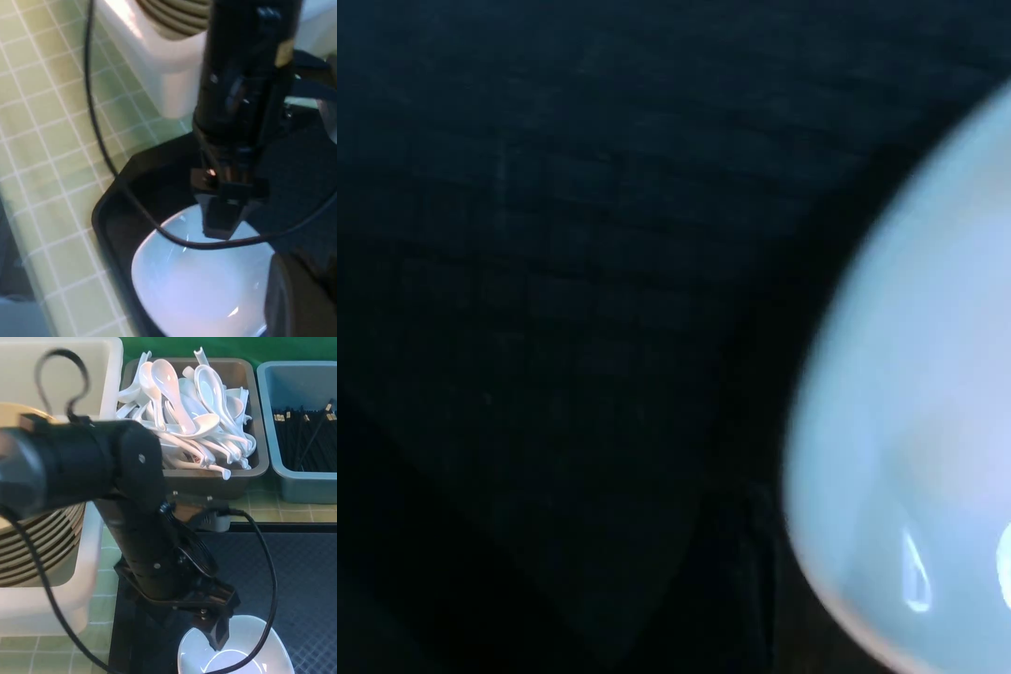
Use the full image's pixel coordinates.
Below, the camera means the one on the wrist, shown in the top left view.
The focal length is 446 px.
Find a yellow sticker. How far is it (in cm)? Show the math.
Pixel: (284, 53)
Opposite edges: (282, 66), (287, 39)
Size in pixels = sqrt((287 - 282)^2 + (66 - 39)^2) = 27 px
Physical size: about 1.6 cm
Distance = focal length * physical size / size in pixels = 446 * 1.6 / 27 = 26.4 cm
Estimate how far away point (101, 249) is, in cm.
44.9
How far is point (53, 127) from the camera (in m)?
0.517
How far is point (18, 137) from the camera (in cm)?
51.2
